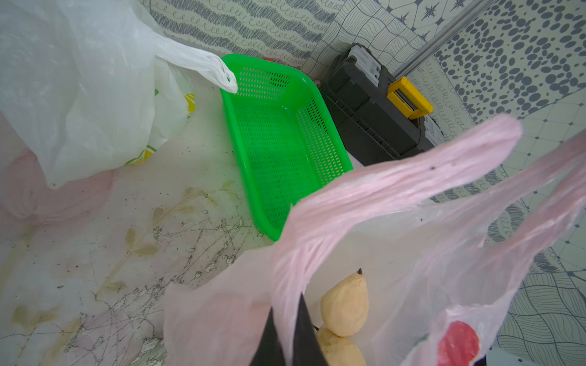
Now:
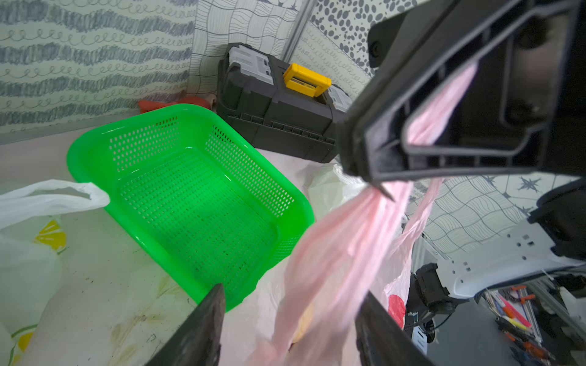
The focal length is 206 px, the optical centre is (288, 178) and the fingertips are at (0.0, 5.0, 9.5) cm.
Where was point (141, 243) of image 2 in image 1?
[236, 143]
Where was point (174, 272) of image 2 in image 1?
[248, 177]
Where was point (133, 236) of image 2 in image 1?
[233, 136]
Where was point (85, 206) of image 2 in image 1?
[224, 84]
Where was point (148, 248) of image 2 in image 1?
[240, 150]
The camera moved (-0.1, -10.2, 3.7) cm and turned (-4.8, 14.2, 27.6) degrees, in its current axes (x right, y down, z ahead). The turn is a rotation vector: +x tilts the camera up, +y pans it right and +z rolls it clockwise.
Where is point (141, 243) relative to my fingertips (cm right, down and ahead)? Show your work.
Match in image 1: (236, 143)
Lens distortion: small, but non-square pixels can throw off triangulation
Depth ≈ 26.6 cm
Right of the camera ≈ -19.1 cm
Down from the camera ≈ 7.9 cm
Offset = (right, down, depth) - fingertips = (-19.1, 7.9, 26.6) - (0.0, 5.0, 9.5) = (-19.1, 2.9, 17.1) cm
Between the fingers? no
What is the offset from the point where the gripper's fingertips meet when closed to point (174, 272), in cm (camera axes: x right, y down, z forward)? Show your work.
Match in image 1: (248, 177)
Lens distortion: small
Corrected for the turn = (248, 177) rotated by (4.8, -14.2, -27.6) degrees = (194, 193)
Disparity in y = 193 - 272 = -79 px
Pixels from centre = 193 - 178 = 15 px
Depth = (focal length × move down - pixels from centre × move ahead) / disparity = (206 × (-10.2) - 15 × 3.7) / (-79) = (-2101.2 - 55.5) / (-79) = -2156.7 / (-79) = 27.3 cm
Right of the camera ≈ -15.2 cm
Down from the camera ≈ 11.8 cm
Offset = (right, down, depth) - fingertips = (-15.2, 11.8, 27.3) - (0.0, 5.0, 9.5) = (-15.2, 6.8, 17.8) cm
Between the fingers? no
